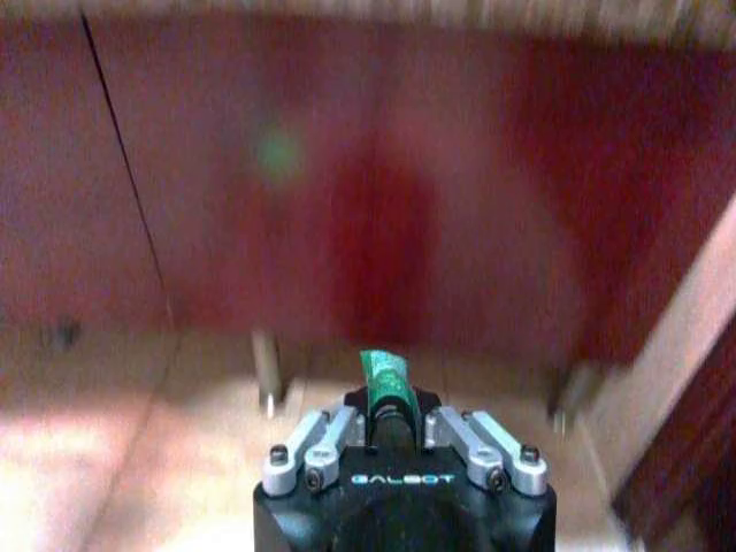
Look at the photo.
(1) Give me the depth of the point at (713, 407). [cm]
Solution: The depth is 49.8 cm.
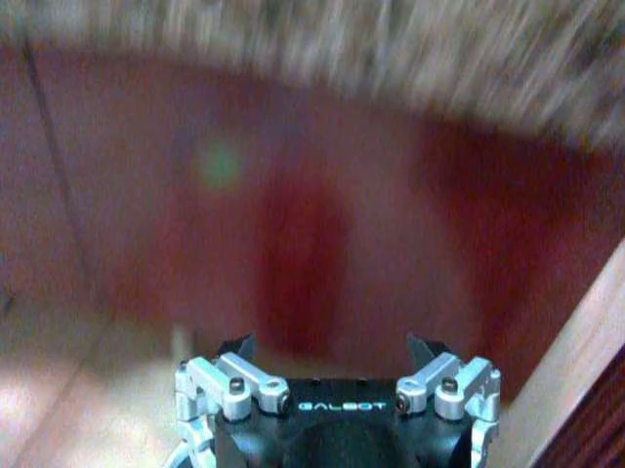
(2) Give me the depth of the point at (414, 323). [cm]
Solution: The depth is 43.6 cm.
